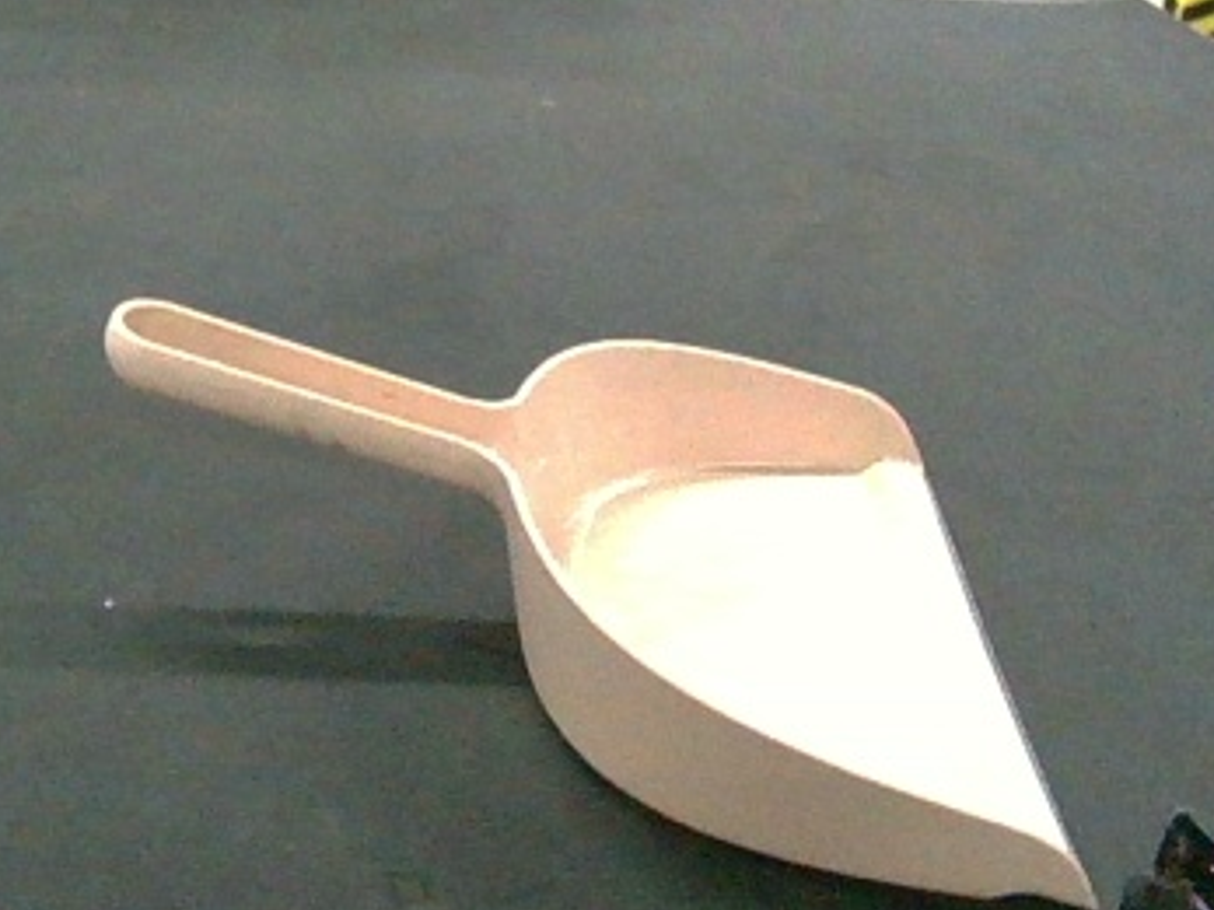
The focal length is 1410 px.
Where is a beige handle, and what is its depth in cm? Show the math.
Position in the image: (183, 355)
Endpoints: (106, 332), (494, 449)
Size in pixels = √((494 - 106)² + (449 - 332)²) = 405 px
Real size ≈ 12.5 cm
Distance from the camera = focal length × real size / size in pixels = 1410 × 12.5 / 405 = 43.5 cm
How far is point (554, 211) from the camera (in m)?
0.821
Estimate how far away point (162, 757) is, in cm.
40.2
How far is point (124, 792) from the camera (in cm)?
39.1
